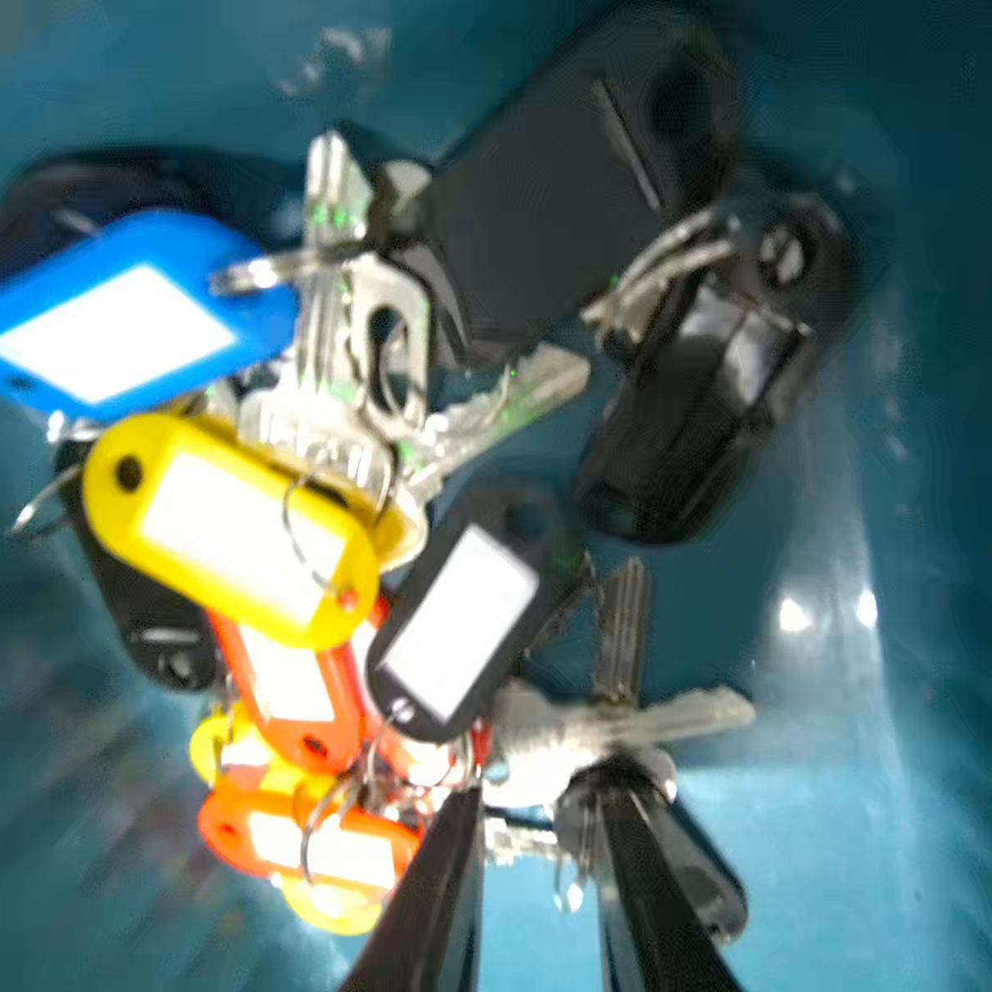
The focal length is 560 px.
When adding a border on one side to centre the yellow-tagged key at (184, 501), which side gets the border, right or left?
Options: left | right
left
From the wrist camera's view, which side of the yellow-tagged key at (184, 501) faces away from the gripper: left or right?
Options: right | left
left
